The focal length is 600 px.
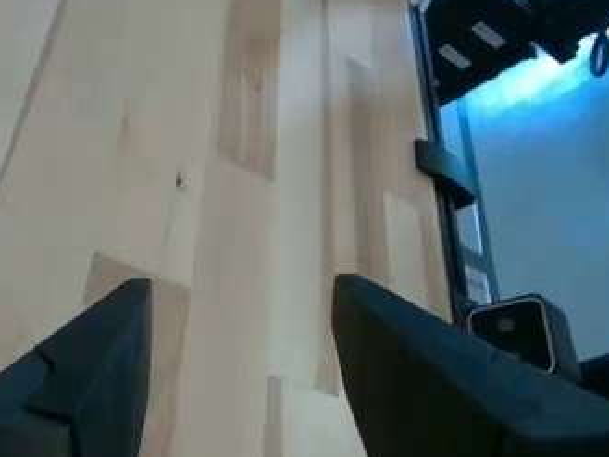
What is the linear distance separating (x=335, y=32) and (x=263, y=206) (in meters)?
0.178

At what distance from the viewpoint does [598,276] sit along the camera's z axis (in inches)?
110.65

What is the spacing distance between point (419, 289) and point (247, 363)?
0.477ft

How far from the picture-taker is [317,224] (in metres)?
0.329

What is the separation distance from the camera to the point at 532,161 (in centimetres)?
282.5

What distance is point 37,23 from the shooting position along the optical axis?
0.246 meters

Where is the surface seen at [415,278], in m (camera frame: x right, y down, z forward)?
(0.063, 0.029, 0.373)

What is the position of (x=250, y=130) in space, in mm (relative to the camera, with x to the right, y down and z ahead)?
(-29, -53, 320)

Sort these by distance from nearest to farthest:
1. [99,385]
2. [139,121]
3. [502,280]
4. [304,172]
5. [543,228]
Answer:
1. [99,385]
2. [139,121]
3. [304,172]
4. [502,280]
5. [543,228]

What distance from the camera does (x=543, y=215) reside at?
2688mm

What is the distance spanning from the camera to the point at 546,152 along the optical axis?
3000mm

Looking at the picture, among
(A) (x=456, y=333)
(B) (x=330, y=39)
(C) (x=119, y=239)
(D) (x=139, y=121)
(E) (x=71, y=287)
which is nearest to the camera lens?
(A) (x=456, y=333)

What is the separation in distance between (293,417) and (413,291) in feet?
0.423

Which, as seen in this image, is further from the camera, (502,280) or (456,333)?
(502,280)

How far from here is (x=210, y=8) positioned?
0.336 m

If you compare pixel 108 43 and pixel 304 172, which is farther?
pixel 304 172

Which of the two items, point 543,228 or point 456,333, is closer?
point 456,333

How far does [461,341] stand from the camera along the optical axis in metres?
0.083

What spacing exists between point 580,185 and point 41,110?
3.188 metres

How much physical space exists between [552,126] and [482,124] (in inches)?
26.90

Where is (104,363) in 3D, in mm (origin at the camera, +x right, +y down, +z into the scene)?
(-24, 16, 68)

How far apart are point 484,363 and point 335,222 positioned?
0.264m

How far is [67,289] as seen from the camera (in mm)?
212
